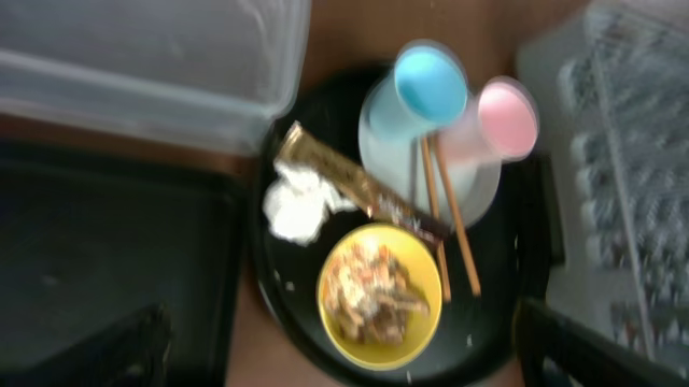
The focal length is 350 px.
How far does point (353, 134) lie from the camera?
1.302 feet

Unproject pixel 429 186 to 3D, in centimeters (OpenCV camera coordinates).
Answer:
(9.6, -0.9, 40.2)

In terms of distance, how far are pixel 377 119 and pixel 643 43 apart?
45.3 cm

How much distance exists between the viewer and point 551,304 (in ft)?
1.423

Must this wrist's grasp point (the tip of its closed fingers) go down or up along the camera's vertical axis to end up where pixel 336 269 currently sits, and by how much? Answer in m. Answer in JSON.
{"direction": "down", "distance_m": 0.037}

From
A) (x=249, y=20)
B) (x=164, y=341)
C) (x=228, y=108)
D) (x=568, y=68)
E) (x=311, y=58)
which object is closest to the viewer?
(x=164, y=341)

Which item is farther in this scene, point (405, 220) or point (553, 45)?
point (553, 45)

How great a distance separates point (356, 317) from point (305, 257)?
7.6 cm

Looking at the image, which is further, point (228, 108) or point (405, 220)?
point (405, 220)

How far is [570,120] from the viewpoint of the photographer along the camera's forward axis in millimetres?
441

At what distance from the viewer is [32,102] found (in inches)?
10.44

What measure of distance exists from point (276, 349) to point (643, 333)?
1.205 feet

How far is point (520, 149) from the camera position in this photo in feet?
1.205

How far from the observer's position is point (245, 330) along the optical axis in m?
0.309

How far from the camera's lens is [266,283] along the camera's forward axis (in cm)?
30.8

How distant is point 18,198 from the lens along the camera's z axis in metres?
0.271

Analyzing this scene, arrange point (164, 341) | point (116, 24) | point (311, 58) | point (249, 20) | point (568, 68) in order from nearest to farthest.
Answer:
1. point (164, 341)
2. point (116, 24)
3. point (249, 20)
4. point (311, 58)
5. point (568, 68)

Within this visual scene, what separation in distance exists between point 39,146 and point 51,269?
0.335 feet

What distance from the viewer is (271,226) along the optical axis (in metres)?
0.334

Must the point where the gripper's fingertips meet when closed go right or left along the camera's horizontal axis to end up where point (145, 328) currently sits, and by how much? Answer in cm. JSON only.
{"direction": "left", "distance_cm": 4.6}

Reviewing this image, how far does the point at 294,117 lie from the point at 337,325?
20.9 cm

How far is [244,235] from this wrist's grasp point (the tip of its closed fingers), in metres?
0.243

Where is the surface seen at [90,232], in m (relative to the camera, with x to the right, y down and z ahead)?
(-0.208, 0.031, 0.283)

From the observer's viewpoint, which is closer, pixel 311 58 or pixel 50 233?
pixel 50 233

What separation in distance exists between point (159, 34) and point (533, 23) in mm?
574

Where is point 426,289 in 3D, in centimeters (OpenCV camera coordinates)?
(8.0, 9.3, 34.2)

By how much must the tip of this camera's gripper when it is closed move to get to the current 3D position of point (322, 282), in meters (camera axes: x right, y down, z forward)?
(-0.019, 0.045, 0.219)
